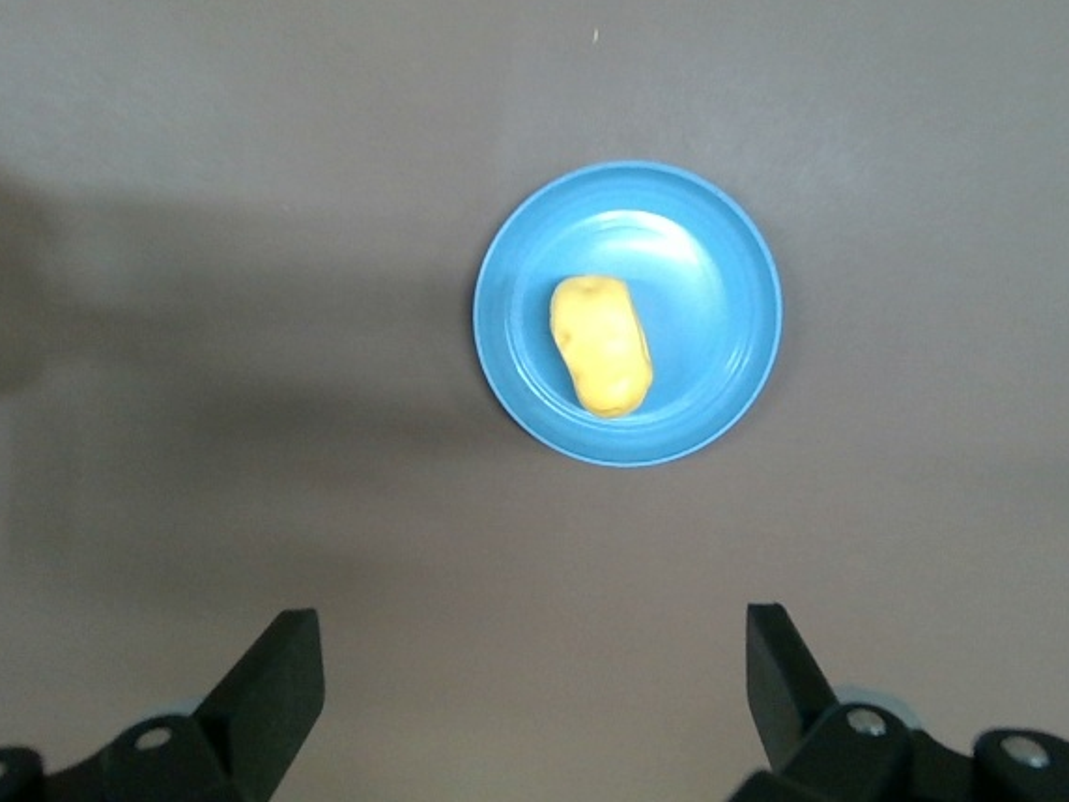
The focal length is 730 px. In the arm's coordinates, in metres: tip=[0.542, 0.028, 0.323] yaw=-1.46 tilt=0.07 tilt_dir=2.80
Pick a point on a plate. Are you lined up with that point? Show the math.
Plate: pixel (726, 243)
Where the gripper would land: (574, 369)
Error right in the picture ≈ 0.095 m
Error up in the picture ≈ 0.074 m
Picture right, in the arm's axes = (cos(yaw), sin(yaw)) = (cos(-1.46), sin(-1.46)) = (0.111, -0.994)
Picture up, in the arm's axes = (-sin(yaw), cos(yaw)) = (0.994, 0.111)
Move = error right * picture right + error up * picture up = 0.095 * (0.111, -0.994) + 0.074 * (0.994, 0.111) = (0.084, -0.086) m
Goal = tip + move = (0.542, 0.028) + (0.084, -0.086) = (0.626, -0.058) m
Distance to move = sqrt(0.084^2 + (-0.086)^2) = 0.120 m
Lined up (within 0.02 m)? 0.120 >= 0.02, so no
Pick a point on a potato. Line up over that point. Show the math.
Potato: pixel (600, 344)
Where the gripper would land: (574, 369)
Error right in the picture ≈ 0.016 m
Error up in the picture ≈ 0.016 m
Picture right, in the arm's axes = (cos(yaw), sin(yaw)) = (cos(-1.46), sin(-1.46)) = (0.111, -0.994)
Picture up, in the arm's axes = (-sin(yaw), cos(yaw)) = (0.994, 0.111)
Move = error right * picture right + error up * picture up = 0.016 * (0.111, -0.994) + 0.016 * (0.994, 0.111) = (0.018, -0.014) m
Goal = tip + move = (0.542, 0.028) + (0.018, -0.014) = (0.560, 0.014) m
Distance to move = sqrt(0.018^2 + (-0.014)^2) = 0.023 m
Lined up before the move (within 0.02 m)? 0.023 >= 0.02, so no
